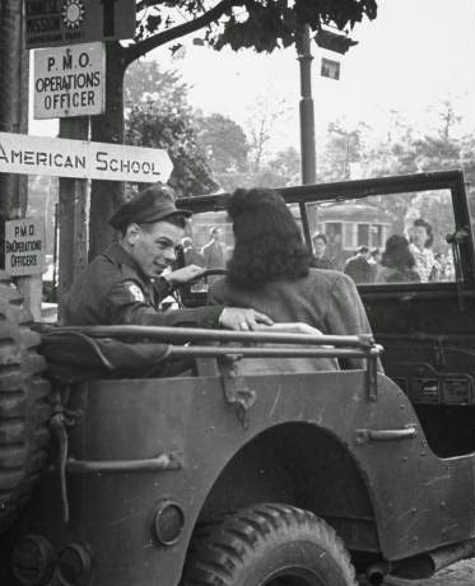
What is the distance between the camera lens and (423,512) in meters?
3.49

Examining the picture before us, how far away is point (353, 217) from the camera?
4830mm

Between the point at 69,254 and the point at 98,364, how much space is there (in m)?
3.54

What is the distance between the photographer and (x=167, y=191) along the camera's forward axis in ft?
12.1

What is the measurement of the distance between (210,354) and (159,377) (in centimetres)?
25

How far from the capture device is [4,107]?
1448cm

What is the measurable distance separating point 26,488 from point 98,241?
4398 millimetres

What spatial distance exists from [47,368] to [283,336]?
2.28 ft

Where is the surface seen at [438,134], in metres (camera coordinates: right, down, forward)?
(10.76, -8.48, 52.11)

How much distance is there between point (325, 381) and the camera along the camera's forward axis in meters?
3.09

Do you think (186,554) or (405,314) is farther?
(405,314)

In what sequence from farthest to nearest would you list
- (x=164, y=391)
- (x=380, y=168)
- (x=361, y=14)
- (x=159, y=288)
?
(x=380, y=168) → (x=361, y=14) → (x=159, y=288) → (x=164, y=391)

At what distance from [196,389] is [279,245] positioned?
41.4 inches

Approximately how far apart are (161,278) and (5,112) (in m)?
10.9

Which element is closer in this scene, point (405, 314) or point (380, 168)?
point (405, 314)

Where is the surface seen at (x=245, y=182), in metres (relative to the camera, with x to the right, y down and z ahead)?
(0.44, -6.33, 56.01)

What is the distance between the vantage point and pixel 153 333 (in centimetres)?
256

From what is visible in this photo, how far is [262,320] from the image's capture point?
10.8ft

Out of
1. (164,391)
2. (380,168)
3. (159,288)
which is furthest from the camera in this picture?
(380,168)

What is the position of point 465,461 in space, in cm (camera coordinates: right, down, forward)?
(88, 65, 374)

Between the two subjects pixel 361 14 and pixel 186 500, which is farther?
pixel 361 14

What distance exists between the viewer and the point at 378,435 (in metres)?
3.26

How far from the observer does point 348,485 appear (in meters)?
3.30
